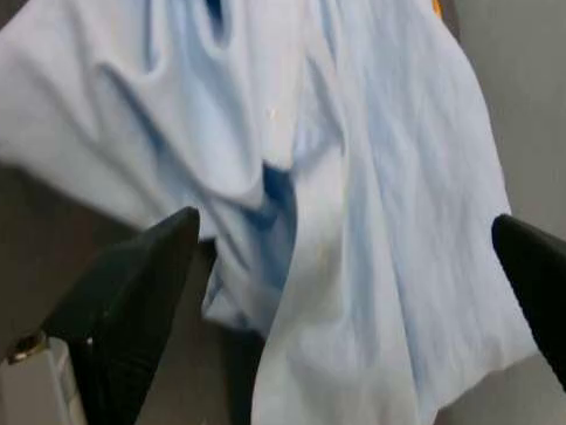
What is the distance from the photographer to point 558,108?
0.442m

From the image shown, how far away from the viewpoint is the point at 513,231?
0.111 m

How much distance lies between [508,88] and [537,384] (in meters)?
0.304

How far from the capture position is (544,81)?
0.466 m

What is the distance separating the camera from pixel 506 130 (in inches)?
19.24

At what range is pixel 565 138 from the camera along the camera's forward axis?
424 mm

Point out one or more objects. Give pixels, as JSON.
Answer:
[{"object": "shirt", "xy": [340, 178]}]

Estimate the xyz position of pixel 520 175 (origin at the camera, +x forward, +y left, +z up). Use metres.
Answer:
(0.453, -0.300, 0.036)

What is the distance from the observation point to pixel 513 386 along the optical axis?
0.368m

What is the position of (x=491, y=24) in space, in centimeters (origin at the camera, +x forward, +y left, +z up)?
(55.2, -31.6, 21.4)

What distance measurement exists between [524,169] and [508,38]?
0.167 m

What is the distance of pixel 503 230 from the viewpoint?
0.375ft

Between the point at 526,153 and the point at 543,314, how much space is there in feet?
1.429

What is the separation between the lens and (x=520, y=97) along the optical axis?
48.6 centimetres

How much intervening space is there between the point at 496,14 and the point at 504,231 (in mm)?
552
